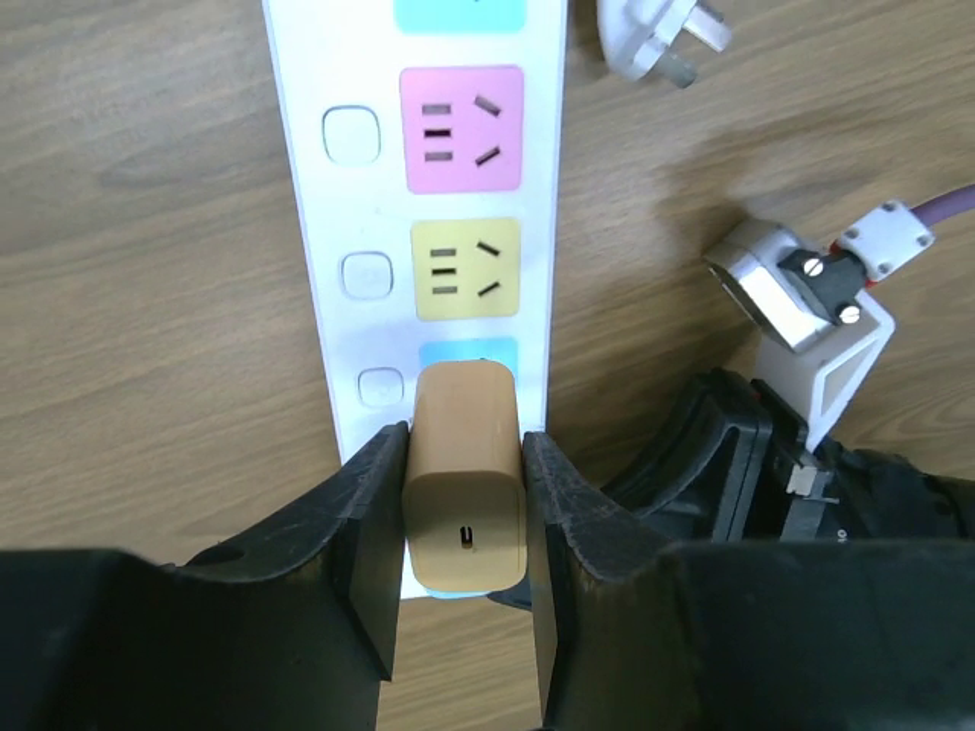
If they were matching objects, which would take up fewer pixels in this wrist-camera shot, the socket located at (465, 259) or the tan plug? Answer in JSON.
Answer:
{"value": "the socket"}
Suppose a radar at the camera lens pinged once. Would the echo off the tan plug arrive before the echo off the socket? Answer in JSON.
Answer:
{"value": "yes"}
